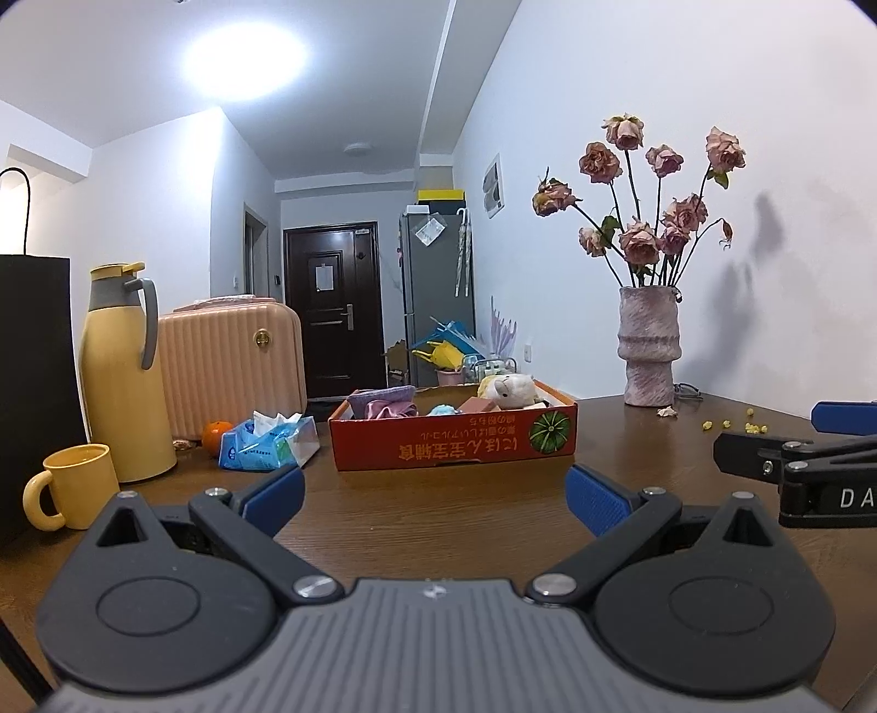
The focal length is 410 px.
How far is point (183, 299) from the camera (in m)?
2.49
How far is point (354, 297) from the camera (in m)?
4.81
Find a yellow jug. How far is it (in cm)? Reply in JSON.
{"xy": [124, 379], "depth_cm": 43.4}
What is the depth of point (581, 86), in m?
1.16
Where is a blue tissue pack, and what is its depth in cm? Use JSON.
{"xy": [269, 442], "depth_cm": 52.2}
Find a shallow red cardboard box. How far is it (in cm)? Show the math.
Position in the image: (455, 442)
Edges: (332, 440), (576, 415)
Size in the image = √((576 - 332)² + (440 - 415)²) = 245 px
Actual size ≈ 31.9 cm
Depth = focal length · actual size / size in the image = 410 · 31.9 / 245 = 53.4 cm
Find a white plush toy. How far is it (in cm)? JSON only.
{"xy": [513, 390], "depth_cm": 56.7}
